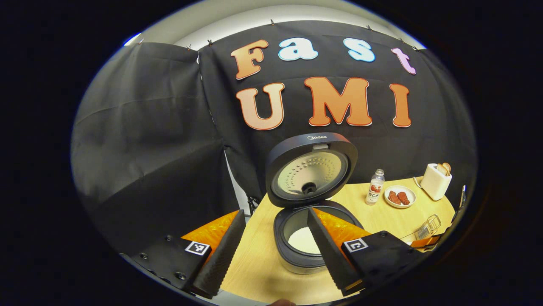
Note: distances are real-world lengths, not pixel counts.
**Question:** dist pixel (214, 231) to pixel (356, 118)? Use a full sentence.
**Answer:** Pixel (214, 231) and pixel (356, 118) sit about 749 mm from each other.

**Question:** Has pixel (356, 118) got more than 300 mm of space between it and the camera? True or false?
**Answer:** true

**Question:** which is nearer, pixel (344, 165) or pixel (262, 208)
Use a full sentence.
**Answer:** Checking pixel (344, 165) against pixel (262, 208), the one with less depth is pixel (344, 165).

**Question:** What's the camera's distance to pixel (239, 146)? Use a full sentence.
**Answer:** The range from the camera to pixel (239, 146) is 1069 mm.

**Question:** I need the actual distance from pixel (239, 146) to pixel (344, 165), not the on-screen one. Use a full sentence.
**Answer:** The Euclidean distance from pixel (239, 146) to pixel (344, 165) measures 894 mm.

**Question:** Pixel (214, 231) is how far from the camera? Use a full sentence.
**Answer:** The camera sees pixel (214, 231) at a depth of 88 mm.

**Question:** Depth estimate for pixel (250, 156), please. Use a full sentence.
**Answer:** The estimated depth of pixel (250, 156) from the camera is 1093 mm.

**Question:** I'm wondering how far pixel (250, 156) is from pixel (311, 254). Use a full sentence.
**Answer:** From pixel (311, 254) to pixel (250, 156) it is 948 mm.

